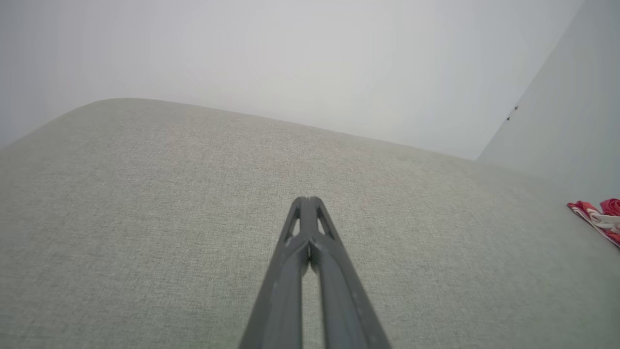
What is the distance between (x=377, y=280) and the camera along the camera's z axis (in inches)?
8.59

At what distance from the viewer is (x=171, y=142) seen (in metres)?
0.329

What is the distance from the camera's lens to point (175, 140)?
13.21 inches

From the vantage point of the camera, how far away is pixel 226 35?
1.802ft

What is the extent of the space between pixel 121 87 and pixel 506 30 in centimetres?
99.7

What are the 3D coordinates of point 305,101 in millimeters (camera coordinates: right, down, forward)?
(-9, -180, 652)

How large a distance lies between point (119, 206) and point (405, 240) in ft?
0.974

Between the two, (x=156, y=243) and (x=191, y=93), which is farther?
(x=191, y=93)

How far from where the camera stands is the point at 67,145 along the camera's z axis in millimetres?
287

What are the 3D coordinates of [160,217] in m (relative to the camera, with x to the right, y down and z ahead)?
(-0.141, 0.048, 0.222)

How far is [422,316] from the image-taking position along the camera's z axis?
20.4cm

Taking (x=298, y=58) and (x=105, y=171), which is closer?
(x=105, y=171)

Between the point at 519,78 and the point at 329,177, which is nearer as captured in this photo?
the point at 329,177

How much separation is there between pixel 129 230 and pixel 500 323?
353 mm

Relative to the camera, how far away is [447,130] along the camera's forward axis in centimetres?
73.6

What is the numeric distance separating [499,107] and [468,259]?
2.168ft

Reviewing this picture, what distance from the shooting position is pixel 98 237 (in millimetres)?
195
